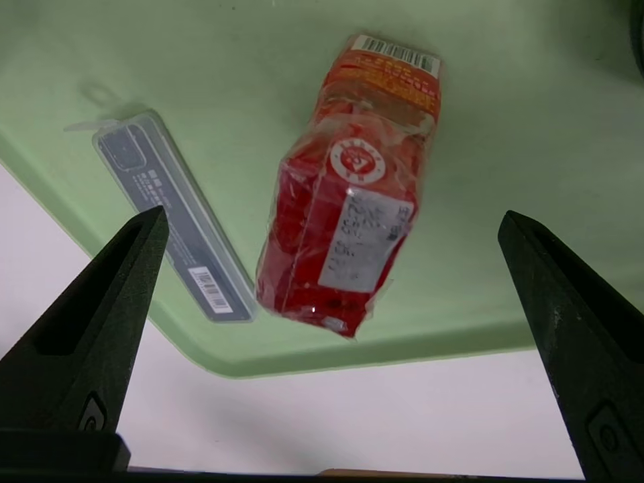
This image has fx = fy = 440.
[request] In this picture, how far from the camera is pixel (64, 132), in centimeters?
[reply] 22.2 centimeters
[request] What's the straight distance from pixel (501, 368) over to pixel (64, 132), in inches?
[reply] 10.3 inches
